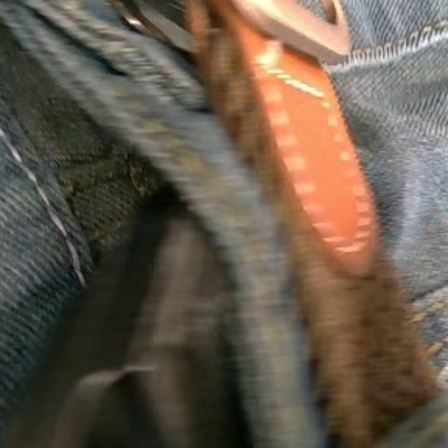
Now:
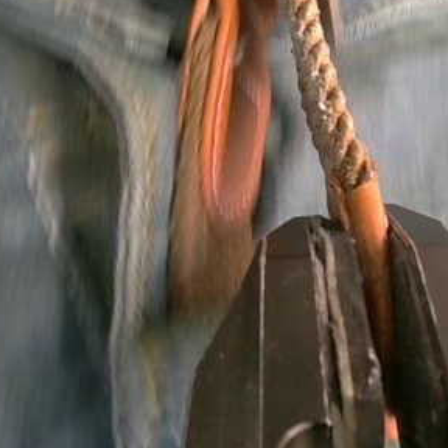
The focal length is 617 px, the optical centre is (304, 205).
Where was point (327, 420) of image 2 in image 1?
on the gripper
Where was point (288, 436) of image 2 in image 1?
moved
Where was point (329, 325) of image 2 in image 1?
moved
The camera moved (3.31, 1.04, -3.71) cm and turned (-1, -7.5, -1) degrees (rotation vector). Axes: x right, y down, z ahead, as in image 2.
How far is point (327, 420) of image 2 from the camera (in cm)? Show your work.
Match in image 1: it moves with the camera, so can't triangulate
Depth by eye ~ 5.8 cm
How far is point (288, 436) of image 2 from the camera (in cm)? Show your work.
Match in image 1: it moved, so can't triangulate
Depth by eye ~ 5.7 cm
